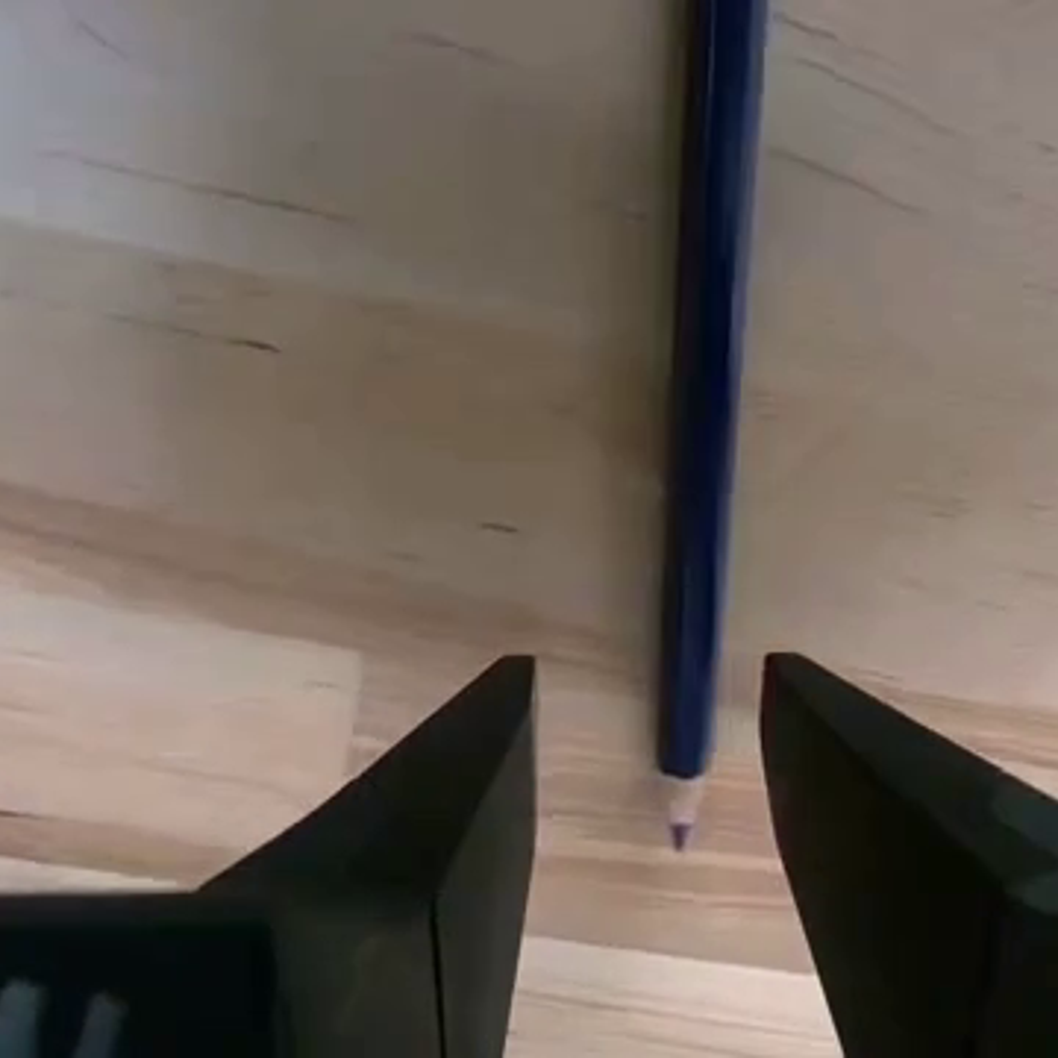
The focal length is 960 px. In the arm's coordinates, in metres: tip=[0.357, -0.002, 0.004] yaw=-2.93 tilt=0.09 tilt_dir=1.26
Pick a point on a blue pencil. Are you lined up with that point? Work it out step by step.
Blue pencil: at (692, 368)
Where the gripper would land: (657, 643)
Error right in the picture ≈ 0.002 m
Error up in the picture ≈ 0.034 m
Picture right, in the arm's axes = (cos(yaw), sin(yaw)) = (cos(-2.93), sin(-2.93)) = (-0.978, -0.210)
Picture up, in the arm's axes = (-sin(yaw), cos(yaw)) = (0.210, -0.978)
Move = error right × picture right + error up × picture up = 0.002 × (-0.978, -0.210) + 0.034 × (0.210, -0.978) = (0.005, -0.034) m
Target = tip + move = (0.357, -0.002) + (0.005, -0.034) = (0.362, -0.036) m
Length of the move = √(0.005² + (-0.034)²) = 0.034 m
Lined up (within 0.02 m)? 0.034 ≥ 0.02, so no
